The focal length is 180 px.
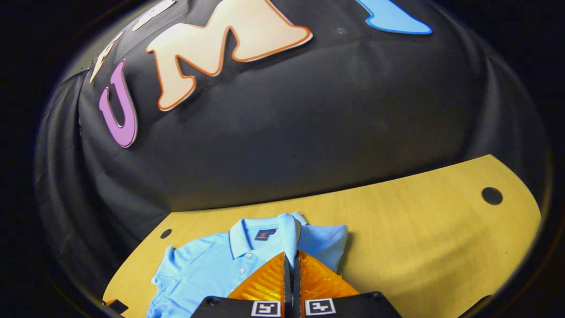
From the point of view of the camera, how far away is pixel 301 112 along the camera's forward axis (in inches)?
11.41

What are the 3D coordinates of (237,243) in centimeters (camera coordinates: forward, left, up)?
(29.2, 9.1, -18.5)

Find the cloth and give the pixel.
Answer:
(324, 242)

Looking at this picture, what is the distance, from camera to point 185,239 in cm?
36.0

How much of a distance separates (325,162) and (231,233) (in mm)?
259

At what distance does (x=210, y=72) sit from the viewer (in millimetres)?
280

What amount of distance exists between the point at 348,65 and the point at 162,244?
2.174 ft

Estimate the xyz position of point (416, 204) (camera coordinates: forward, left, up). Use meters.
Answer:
(0.217, -0.227, -0.081)

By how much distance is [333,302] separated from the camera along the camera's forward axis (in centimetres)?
5.1

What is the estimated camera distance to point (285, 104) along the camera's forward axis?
0.946ft

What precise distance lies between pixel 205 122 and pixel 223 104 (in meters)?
0.062

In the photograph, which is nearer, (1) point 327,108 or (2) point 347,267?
(2) point 347,267

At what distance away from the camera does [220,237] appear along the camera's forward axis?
335mm

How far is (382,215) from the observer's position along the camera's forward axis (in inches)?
9.19

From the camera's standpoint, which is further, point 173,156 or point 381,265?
point 173,156

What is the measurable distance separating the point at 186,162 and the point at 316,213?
33.7 centimetres

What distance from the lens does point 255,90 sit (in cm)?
28.5

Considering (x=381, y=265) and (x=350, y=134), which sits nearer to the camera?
(x=381, y=265)
